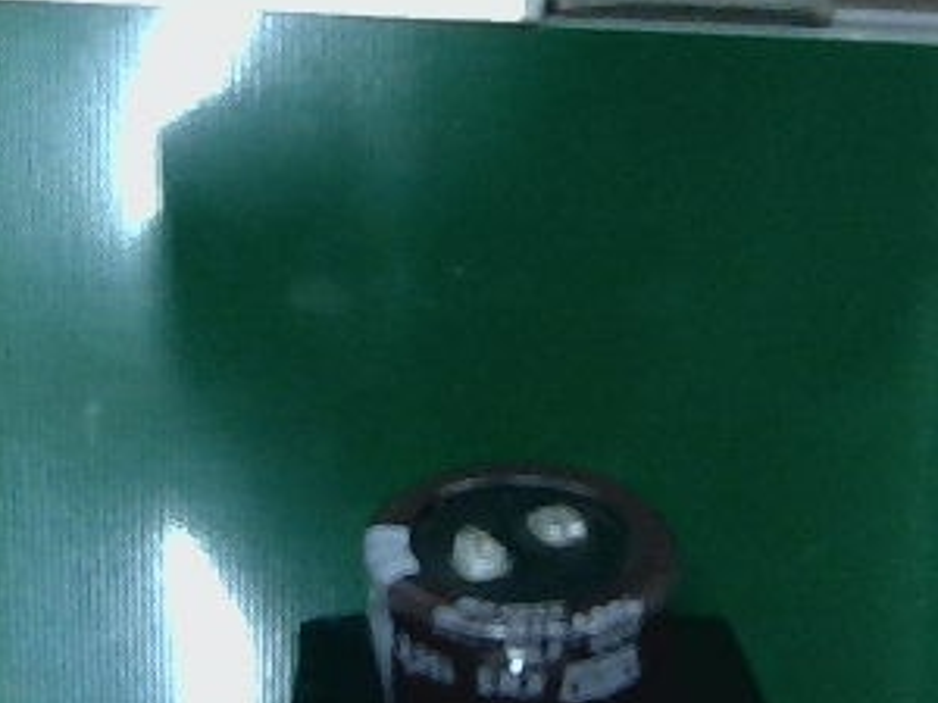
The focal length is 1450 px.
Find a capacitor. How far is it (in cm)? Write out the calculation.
Position in the image: (520, 582)
Edge pixels: (389, 701), (645, 701)
Size in the image = 645 − 389 = 256 px
Real size ≈ 2.4 cm
Distance from the camera = focal length × real size / size in the image = 1450 × 2.4 / 256 = 13.6 cm
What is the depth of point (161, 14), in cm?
16.3
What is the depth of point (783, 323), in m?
0.17
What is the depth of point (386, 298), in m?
0.17
